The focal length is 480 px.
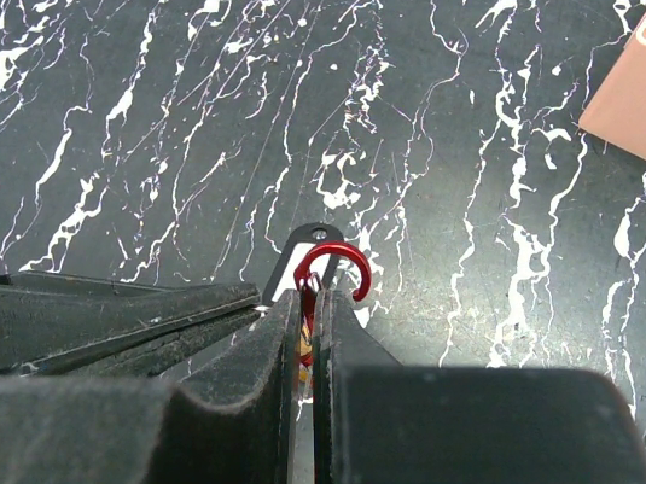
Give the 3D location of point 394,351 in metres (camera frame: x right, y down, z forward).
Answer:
(0.044, 0.068, 0.292)

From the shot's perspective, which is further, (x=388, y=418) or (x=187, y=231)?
(x=187, y=231)

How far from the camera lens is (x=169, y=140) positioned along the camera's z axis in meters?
0.360

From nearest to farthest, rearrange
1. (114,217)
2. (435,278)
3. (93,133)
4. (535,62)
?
(435,278), (535,62), (114,217), (93,133)

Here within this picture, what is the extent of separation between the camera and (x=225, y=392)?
0.229 ft

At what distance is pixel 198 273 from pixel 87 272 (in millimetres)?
86

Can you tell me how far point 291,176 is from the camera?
1.097 feet

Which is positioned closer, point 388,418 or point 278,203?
point 388,418

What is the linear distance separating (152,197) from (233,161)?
6.5 centimetres

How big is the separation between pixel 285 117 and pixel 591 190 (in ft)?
0.695

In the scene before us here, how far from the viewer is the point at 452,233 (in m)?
0.304

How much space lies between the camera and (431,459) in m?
0.033

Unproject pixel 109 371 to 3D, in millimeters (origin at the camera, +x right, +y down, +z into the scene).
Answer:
(-51, 31, 114)

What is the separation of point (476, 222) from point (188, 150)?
21.2 centimetres

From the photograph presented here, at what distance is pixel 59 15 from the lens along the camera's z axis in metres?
0.413

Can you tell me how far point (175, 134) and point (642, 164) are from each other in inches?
12.69

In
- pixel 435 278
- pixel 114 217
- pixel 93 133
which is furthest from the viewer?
pixel 93 133

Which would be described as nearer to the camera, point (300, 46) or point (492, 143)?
point (492, 143)

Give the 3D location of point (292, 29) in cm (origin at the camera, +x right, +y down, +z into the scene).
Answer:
(-2.3, -16.3, 36.5)

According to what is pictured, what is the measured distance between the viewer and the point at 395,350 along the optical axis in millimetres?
292

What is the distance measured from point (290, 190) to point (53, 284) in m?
0.195

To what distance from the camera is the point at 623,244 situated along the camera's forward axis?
0.926 ft

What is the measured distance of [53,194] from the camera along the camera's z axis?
36.7 cm
